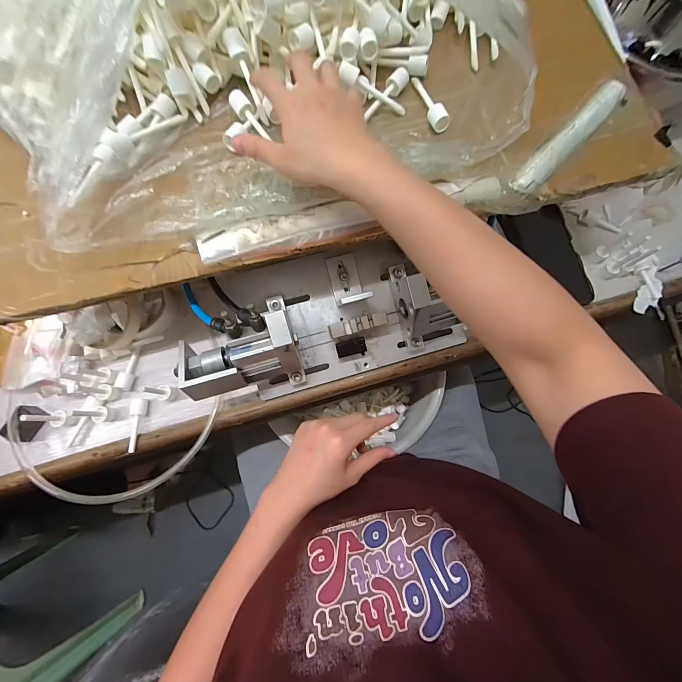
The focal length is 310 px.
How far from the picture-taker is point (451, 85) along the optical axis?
1.182ft

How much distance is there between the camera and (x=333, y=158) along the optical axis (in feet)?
0.782

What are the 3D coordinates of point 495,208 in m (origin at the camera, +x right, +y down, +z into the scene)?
(0.156, -0.133, 0.313)

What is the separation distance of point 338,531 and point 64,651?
3.198ft

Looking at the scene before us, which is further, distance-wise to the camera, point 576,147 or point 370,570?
point 576,147

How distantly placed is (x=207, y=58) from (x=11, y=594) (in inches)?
60.46

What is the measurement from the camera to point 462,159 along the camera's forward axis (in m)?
0.333

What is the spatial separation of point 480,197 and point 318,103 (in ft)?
0.577

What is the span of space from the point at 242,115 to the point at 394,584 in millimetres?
441

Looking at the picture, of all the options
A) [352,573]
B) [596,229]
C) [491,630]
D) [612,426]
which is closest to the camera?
[491,630]

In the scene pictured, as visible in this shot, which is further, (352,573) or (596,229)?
(596,229)

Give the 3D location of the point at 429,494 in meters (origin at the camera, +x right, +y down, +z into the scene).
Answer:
(0.083, 0.143, 0.290)

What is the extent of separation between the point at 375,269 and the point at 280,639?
0.356m

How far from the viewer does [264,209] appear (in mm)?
309

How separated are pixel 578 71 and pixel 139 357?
635mm

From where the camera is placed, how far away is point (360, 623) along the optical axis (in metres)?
0.196

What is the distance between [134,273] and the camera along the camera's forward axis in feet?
0.986

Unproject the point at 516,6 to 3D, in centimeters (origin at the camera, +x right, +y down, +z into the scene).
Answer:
(19.3, -36.9, 34.4)

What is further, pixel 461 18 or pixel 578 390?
pixel 461 18

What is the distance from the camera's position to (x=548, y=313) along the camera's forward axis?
213mm

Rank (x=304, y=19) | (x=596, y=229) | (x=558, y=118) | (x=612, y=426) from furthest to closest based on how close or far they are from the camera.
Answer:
(x=596, y=229)
(x=558, y=118)
(x=304, y=19)
(x=612, y=426)

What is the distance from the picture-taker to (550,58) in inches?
14.54

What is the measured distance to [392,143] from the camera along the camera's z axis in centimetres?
34.5
